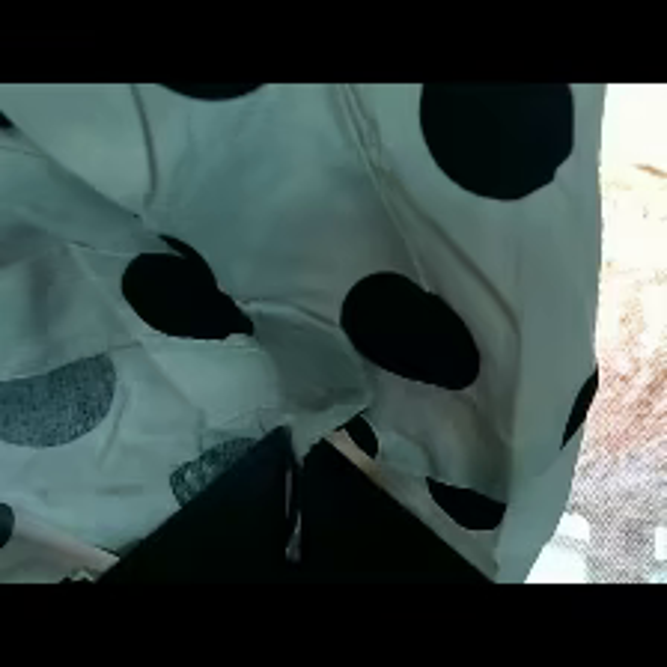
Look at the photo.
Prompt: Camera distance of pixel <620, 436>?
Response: About 149 millimeters.

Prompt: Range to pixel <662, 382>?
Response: About 142 millimeters.

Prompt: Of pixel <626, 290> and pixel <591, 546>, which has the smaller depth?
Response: Pixel <626, 290>.

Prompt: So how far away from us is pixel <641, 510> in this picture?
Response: About 154 millimeters.

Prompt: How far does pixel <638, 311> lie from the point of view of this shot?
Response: About 139 millimeters.

